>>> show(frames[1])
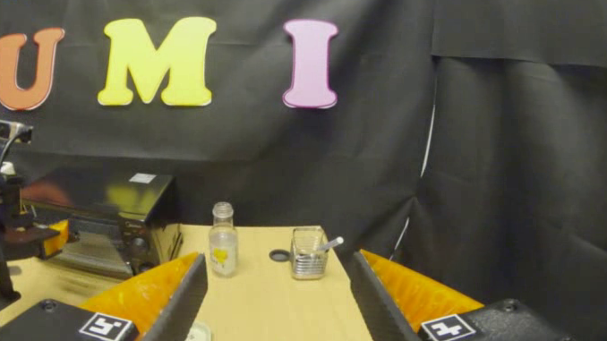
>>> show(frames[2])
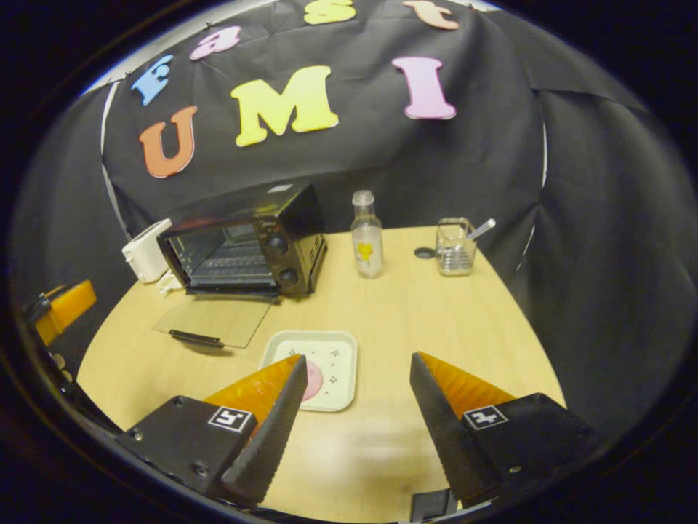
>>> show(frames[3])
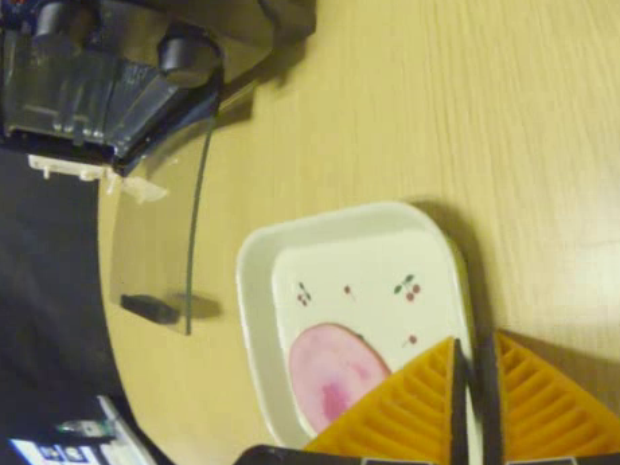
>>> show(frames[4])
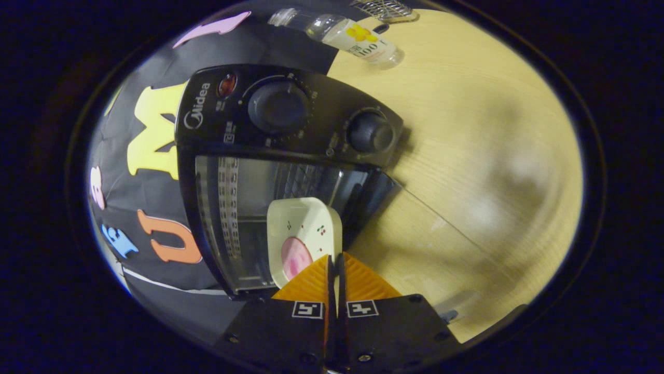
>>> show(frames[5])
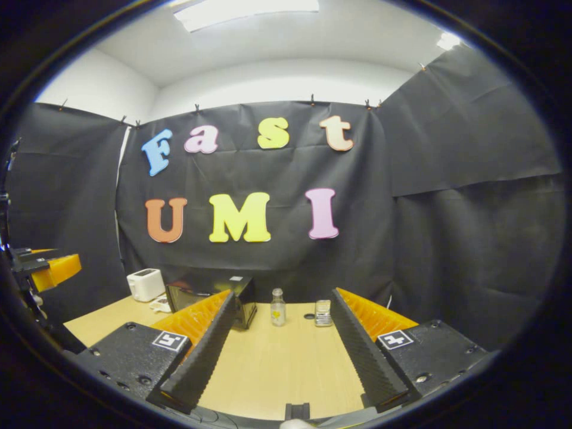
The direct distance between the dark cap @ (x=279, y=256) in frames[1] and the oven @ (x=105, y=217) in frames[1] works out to 41.1 cm.
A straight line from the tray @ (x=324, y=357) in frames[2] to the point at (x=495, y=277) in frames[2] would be 38.8 cm long.
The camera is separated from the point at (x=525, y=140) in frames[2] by 51.5 cm.
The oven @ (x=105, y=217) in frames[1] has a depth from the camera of 41.7 cm.
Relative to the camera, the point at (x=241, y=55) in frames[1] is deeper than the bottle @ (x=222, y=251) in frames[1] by 21.1 cm.
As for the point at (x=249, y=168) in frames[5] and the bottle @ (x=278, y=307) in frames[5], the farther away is the point at (x=249, y=168) in frames[5].
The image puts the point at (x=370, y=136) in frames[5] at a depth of 110.2 cm.
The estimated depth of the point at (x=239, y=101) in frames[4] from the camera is 7.1 cm.
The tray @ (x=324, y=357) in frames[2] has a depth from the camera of 32.9 cm.
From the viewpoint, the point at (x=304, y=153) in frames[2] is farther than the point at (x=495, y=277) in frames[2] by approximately 21.6 cm.
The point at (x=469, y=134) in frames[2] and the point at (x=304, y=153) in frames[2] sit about 52.5 cm from each other.
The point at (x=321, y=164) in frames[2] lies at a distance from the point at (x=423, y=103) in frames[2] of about 39.7 cm.
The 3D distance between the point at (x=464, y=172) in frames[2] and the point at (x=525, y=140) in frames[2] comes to 30.6 cm.
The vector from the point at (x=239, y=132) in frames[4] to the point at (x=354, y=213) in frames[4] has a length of 15.2 cm.
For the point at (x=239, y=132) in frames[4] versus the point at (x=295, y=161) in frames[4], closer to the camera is the point at (x=239, y=132) in frames[4].
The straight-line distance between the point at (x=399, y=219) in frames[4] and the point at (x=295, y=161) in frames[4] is 14.7 cm.
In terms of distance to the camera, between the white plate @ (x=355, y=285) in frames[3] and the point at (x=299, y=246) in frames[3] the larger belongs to the point at (x=299, y=246) in frames[3].
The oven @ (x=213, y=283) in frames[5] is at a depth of 71.7 cm.
